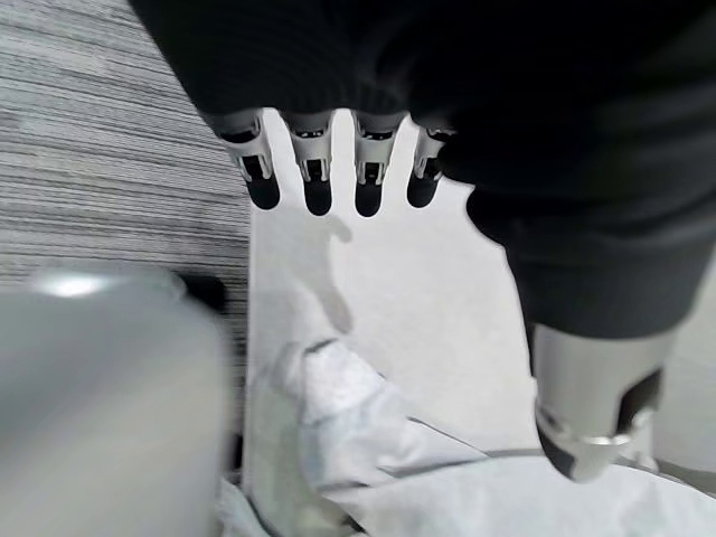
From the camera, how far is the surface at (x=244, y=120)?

Approx. 4.3 in

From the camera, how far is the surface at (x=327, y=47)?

Approx. 2.4 in

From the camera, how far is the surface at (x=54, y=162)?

Approx. 20.6 in

